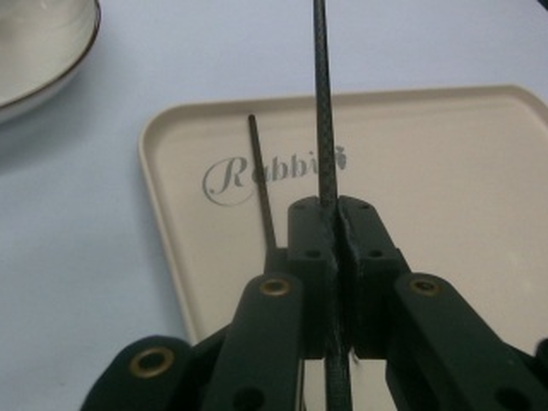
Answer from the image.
Can you see the tray? True or false? Answer: true
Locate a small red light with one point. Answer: not visible
Need depth of the spot at column 50, row 50 from the camera. No need to be exact. Spell it out. Answer: twenty-two centimetres
For the log: distance between the spot at column 36, row 26 and the spot at column 74, row 295? No need to be exact. Spell it out. Answer: seventeen centimetres
